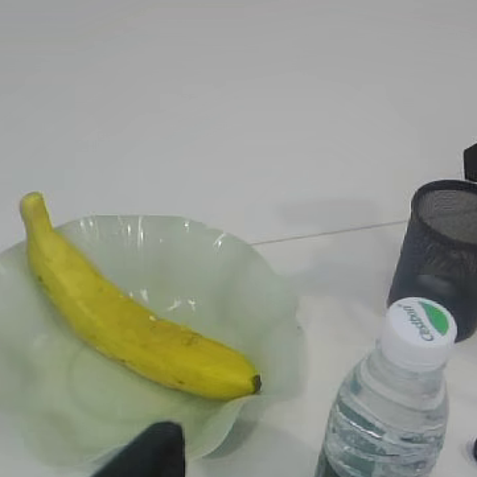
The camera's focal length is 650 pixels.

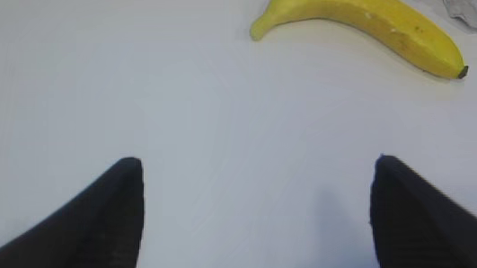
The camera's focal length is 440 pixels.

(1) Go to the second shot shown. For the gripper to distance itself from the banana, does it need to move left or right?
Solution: Left
